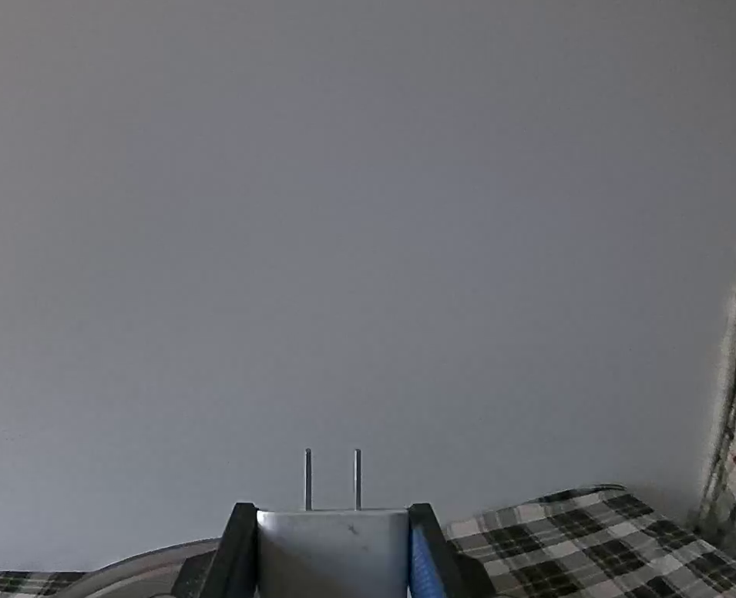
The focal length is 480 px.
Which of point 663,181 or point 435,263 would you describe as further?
point 663,181

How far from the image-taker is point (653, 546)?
29.5 cm

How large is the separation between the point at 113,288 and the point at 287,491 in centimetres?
21.6

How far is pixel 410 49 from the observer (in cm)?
37.5

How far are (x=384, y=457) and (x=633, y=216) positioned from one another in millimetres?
339

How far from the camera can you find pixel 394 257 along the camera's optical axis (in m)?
0.374

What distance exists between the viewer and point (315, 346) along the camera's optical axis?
0.363 m

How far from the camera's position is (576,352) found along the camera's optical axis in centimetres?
40.8

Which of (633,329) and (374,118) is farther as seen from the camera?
(633,329)

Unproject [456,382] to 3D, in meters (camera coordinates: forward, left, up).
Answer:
(0.385, -0.074, -0.068)

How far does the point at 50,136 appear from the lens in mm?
321

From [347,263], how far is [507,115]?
200 mm

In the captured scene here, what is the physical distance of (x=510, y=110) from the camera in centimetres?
39.3

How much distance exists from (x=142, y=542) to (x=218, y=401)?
14.9 cm

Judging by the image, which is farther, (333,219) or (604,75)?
(604,75)

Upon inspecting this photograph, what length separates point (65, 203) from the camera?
32.6cm

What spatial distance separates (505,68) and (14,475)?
0.576 metres

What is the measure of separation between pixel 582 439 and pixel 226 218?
37.5cm

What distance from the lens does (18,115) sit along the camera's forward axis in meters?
0.314

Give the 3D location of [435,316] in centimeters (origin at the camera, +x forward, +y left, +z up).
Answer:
(38.1, -5.5, -1.3)

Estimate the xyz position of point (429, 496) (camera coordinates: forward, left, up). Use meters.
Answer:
(0.382, -0.056, -0.169)
